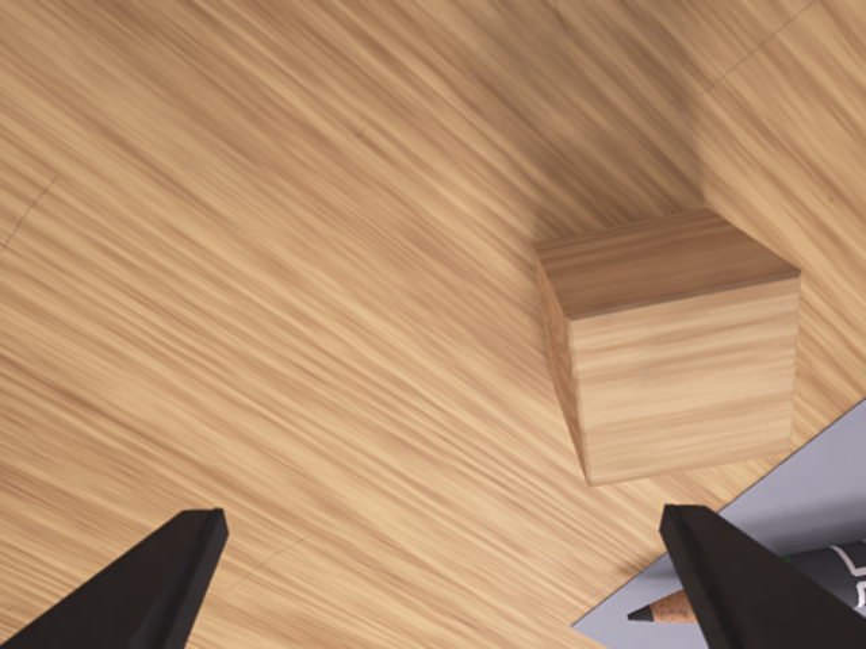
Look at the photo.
Input: Distance from the end of the fingers to the cube @ (670,345), please.
A. 3.4 centimeters
B. 2.1 centimeters
C. 5.6 centimeters
Output: C
Input: How far off are the gripper fingertips from the point at (705,142)?
A. 73.4 centimeters
B. 38.9 centimeters
C. 20.6 centimeters
D. 10.9 centimeters
Output: D
Input: Checking alignment with the point at (100,567): does the arm go left or right?
A. left
B. right
Output: A
Input: Teleop check: in the wrist view, should I jog up or down to line up with the point at (100,567), and how far?
A. up by 9.3 centimeters
B. down by 9.3 centimeters
Output: B
Input: Advance the TCP 4.1 centimeters along its approach direction: would it remain short of the point at (506,437)?
A. No
B. Yes
Output: B
Input: Sideways, where's the point at (506,437) compared to the fingertips?
A. left by 2.1 centimeters
B. right by 2.1 centimeters
Output: B
